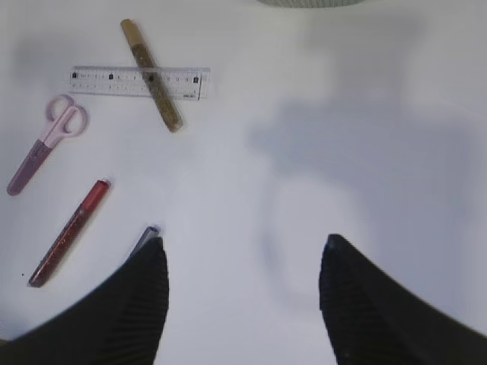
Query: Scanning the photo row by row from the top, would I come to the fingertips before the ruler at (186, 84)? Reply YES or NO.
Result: NO.
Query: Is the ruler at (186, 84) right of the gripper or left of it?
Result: Left.
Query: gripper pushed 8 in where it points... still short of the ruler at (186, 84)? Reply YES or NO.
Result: YES.
